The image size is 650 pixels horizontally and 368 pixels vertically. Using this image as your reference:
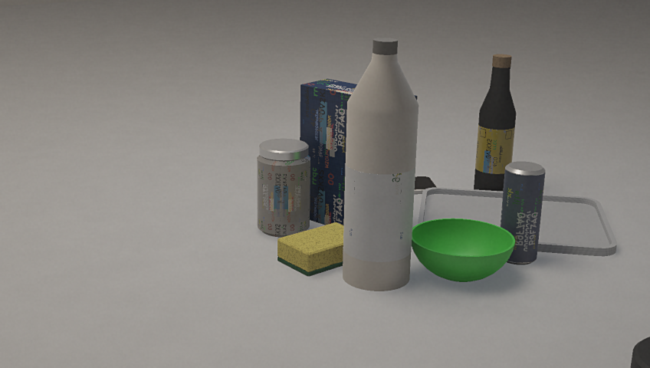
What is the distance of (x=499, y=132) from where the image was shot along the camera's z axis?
1.464 metres

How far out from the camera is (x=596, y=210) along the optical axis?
4.691 feet

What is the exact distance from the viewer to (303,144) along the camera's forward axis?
51.17 inches

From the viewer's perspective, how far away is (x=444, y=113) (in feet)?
6.726

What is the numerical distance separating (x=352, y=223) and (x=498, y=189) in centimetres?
45.0

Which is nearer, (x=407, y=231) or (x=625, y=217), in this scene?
(x=407, y=231)

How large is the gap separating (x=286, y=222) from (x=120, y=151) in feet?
1.796

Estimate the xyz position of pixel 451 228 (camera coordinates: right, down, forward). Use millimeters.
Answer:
(175, 62, 1245)

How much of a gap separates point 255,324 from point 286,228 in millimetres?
272

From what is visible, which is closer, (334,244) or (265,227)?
(334,244)

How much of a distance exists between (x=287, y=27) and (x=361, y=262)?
223.8cm

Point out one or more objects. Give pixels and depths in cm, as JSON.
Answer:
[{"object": "sponge", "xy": [313, 249], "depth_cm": 117.8}, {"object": "can", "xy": [523, 208], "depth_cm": 119.7}]

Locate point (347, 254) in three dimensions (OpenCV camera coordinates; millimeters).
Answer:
(29, 89, 1147)

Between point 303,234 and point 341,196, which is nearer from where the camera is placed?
point 303,234

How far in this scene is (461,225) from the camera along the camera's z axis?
4.083 feet

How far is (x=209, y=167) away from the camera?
5.330 ft

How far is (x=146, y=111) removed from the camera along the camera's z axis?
2.017 m

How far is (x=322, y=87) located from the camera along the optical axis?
4.296 feet
